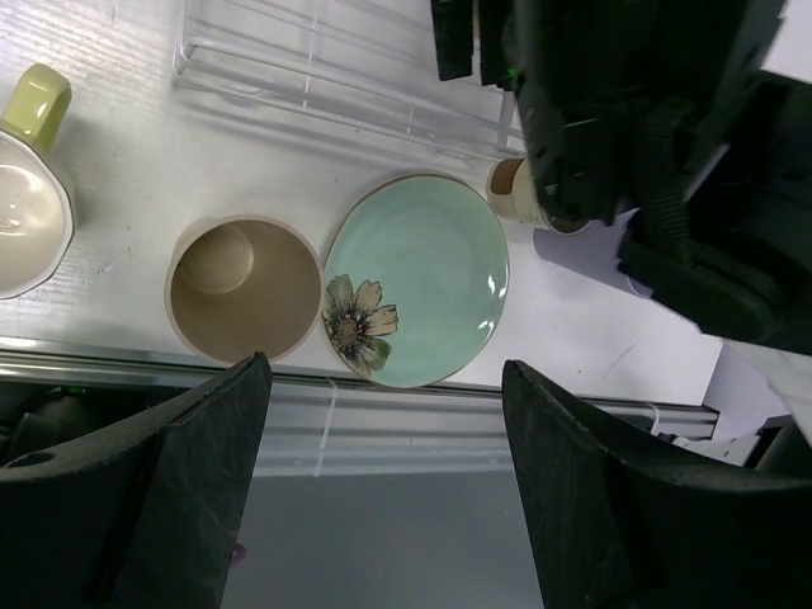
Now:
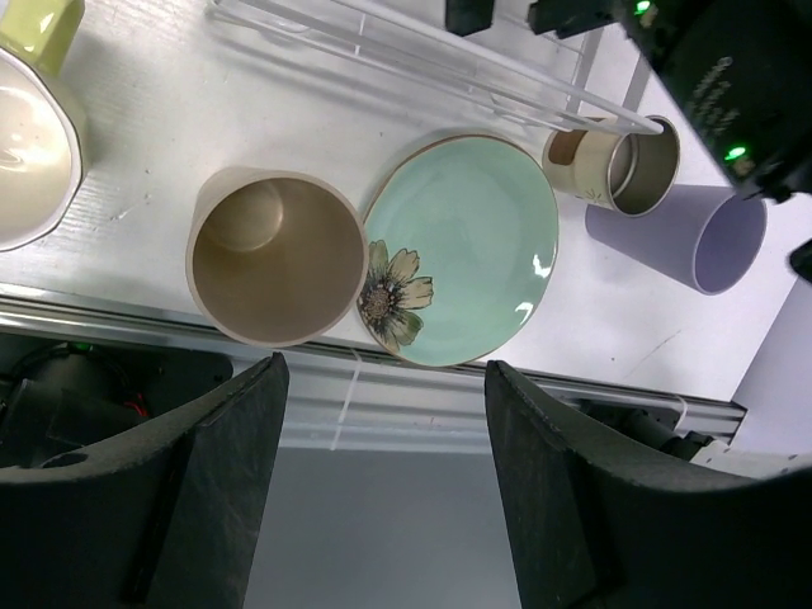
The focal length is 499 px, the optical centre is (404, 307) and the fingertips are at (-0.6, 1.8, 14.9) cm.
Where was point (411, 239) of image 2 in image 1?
[373, 271]
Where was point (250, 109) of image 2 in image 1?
[218, 164]
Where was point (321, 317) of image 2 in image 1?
[289, 341]
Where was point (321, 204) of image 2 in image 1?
[283, 243]
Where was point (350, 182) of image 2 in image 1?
[311, 223]
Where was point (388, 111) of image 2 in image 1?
[340, 157]
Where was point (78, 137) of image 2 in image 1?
[69, 200]
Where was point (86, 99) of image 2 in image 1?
[73, 170]
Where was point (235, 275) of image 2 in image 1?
[210, 313]
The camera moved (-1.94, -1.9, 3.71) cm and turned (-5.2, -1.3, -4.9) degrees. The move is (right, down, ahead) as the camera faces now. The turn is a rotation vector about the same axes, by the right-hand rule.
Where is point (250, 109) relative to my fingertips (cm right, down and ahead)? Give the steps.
Match in image 1: (218, 164)
Lens distortion: small, but the point shifts too little to triangulate reliably
Estimated depth ≈ 32.2 cm
Right of the camera = (x − centre x) × depth / focal length = (250 − 404) × 32.2 / 499 = -9.9 cm
Down from the camera = (y − centre y) × depth / focal length = (109 − 307) × 32.2 / 499 = -12.8 cm
Offset = (right, down, depth) − fingertips = (-9.9, -12.8, 32.2) − (-0.6, 1.8, 14.9) = (-9.3, -14.6, 17.3) cm
Would the fingertips close on that exact spot? no
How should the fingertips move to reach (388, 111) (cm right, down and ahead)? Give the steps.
Match in image 1: (340, 157)
Lens distortion: small
With the camera's turn undone = (340, 157) rotated by (5.2, 1.3, 4.9) degrees = (365, 102)
Parallax in x = 365 − 388 = -23 px
Pixels from centre = 365 − 404 = -39 px
Depth = (focal length × move right − pixels from centre × move ahead) / parallax = (499 × (-1.94) − (-39) × 3.71) / (-23) = (-968.06 − (-144.69)) / (-23) = -823.37 / (-23) = 35.8 cm
Right of the camera = (x − centre x) × depth / focal length = (388 − 404) × 35.8 / 499 = -1.1 cm
Down from the camera = (y − centre y) × depth / focal length = (111 − 307) × 35.8 / 499 = -14.1 cm
Offset = (right, down, depth) − fingertips = (-1.1, -14.1, 35.8) − (-0.6, 1.8, 14.9) = (-0.5, -15.9, 20.9) cm
Would the fingertips close on that exact spot? no
